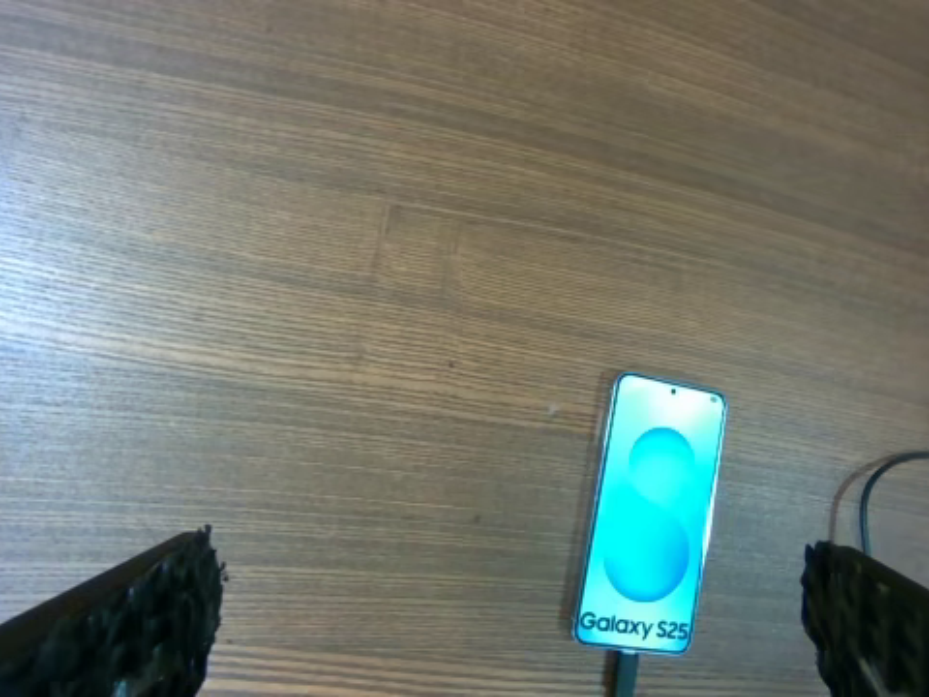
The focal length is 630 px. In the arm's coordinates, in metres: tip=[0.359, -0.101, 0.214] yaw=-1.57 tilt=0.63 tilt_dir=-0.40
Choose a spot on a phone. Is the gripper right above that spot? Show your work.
Phone: pixel (653, 508)
Spot straight below the gripper: (396, 470)
Error right in the image ≈ 0.138 m
Error up in the image ≈ -0.021 m
Image right, in the arm's axes = (cos(yaw), sin(yaw)) = (cos(-1.57), sin(-1.57)) = (0.001, -1.000)
Image up, in the arm's axes = (-sin(yaw), cos(yaw)) = (1.000, 0.001)
Move = error right · image right + error up · image up = 0.138 · (0.001, -1.000) + (-0.021) · (1.000, 0.001) = (-0.021, -0.138) m
New position = tip + move = (0.359, -0.101) + (-0.021, -0.138) = (0.338, -0.239) m
Distance to move = √((-0.021)² + (-0.138)²) = 0.140 m
Lined up (within 0.02 m)? 0.140 ≥ 0.02, so no
